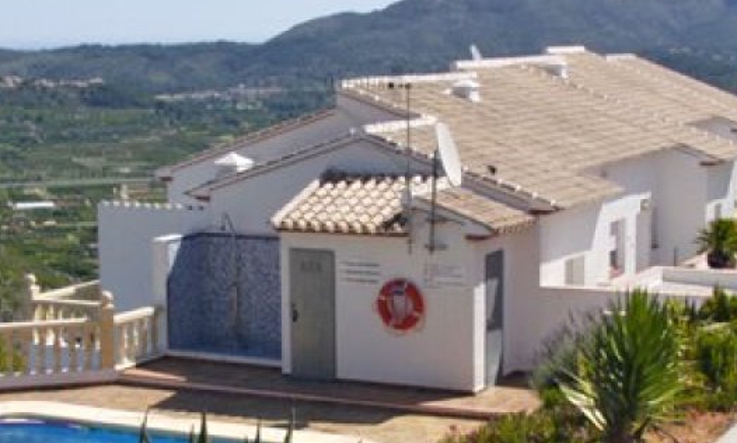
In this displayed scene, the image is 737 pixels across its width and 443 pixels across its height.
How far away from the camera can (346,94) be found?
20.8 metres

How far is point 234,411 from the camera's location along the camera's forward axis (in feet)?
52.3

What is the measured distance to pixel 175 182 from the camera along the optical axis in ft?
81.0

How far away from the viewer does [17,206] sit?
68.0 metres

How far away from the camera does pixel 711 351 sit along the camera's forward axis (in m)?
13.4

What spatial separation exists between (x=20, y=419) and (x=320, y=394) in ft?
12.7

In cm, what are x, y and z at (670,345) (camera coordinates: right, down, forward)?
(262, 108, 1099)

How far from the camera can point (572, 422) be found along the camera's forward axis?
11.4m

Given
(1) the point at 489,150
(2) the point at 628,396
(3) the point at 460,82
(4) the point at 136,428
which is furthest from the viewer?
(3) the point at 460,82

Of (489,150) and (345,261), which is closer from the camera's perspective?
(345,261)

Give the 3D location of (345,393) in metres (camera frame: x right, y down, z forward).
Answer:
(-0.31, 2.26, 16.48)

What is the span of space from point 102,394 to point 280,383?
2.46 metres

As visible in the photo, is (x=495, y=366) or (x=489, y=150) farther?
(x=489, y=150)

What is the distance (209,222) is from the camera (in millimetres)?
19493

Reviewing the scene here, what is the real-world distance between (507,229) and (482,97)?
8.45 meters

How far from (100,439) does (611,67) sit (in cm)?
2342

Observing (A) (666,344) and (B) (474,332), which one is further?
(B) (474,332)

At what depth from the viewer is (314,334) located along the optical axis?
56.6 ft

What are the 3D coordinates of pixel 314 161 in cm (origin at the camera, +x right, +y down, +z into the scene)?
(-81, -90, 1879)

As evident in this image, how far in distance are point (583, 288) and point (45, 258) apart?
39.8 m

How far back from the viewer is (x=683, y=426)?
39.0ft

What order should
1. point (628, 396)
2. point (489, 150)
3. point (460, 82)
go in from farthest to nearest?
point (460, 82)
point (489, 150)
point (628, 396)

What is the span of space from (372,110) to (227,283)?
3.85 m
